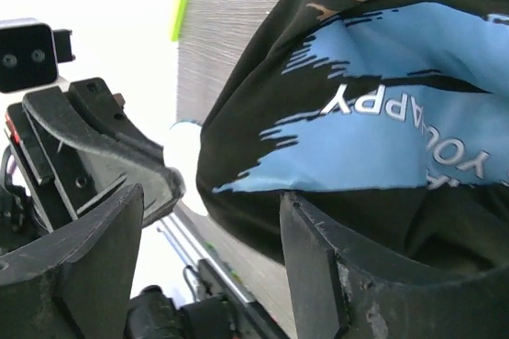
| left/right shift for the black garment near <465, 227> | Right: 4 inches. |
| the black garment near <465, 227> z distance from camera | 6 inches. |
